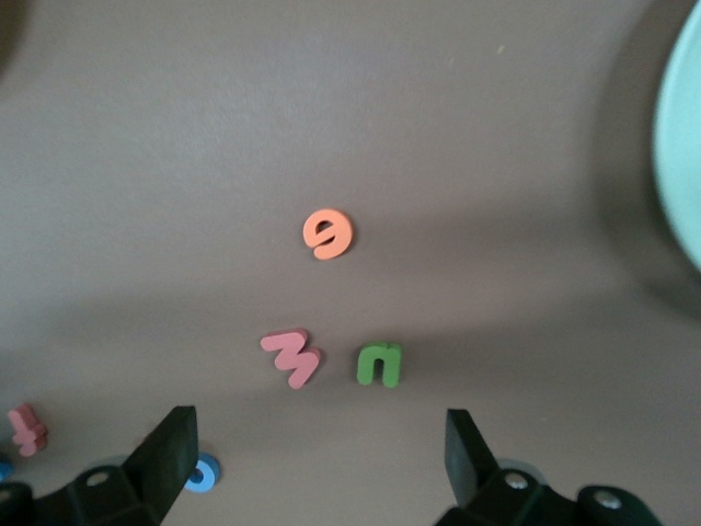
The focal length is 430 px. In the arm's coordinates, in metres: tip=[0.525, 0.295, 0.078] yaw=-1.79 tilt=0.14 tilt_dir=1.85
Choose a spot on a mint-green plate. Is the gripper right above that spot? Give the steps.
Mint-green plate: at (677, 119)
Where the gripper would land: (350, 342)
Gap right in the image ≈ 0.150 m
Gap up in the image ≈ 0.115 m
Image right, in the arm's axes = (cos(yaw), sin(yaw)) = (cos(-1.79), sin(-1.79)) = (-0.217, -0.976)
Image up, in the arm's axes = (-sin(yaw), cos(yaw)) = (0.976, -0.217)
Move = gap right · image right + gap up · image up = 0.150 · (-0.217, -0.976) + 0.115 · (0.976, -0.217) = (0.080, -0.171) m
Target = tip + move = (0.525, 0.295) + (0.080, -0.171) = (0.605, 0.124) m
Distance to move = √(0.080² + (-0.171)²) = 0.189 m
Lined up (within 0.02 m)? 0.189 ≥ 0.02, so no
